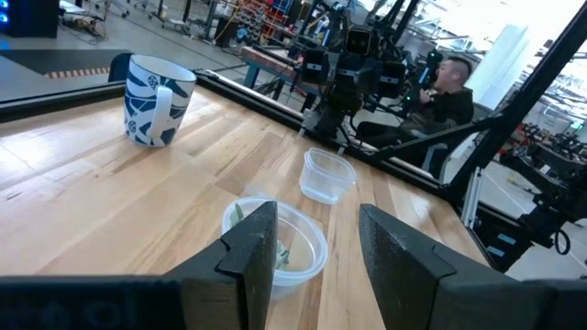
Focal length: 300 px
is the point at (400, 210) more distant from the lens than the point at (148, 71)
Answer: Yes.
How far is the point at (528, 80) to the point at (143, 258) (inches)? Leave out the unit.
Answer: 31.6
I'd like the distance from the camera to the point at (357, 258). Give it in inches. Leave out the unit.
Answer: 15.3
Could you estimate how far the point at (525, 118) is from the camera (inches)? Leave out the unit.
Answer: 27.1
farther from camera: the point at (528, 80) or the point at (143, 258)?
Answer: point at (528, 80)
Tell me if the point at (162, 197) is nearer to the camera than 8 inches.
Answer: No.
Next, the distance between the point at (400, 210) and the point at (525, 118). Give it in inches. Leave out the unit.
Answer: 15.5
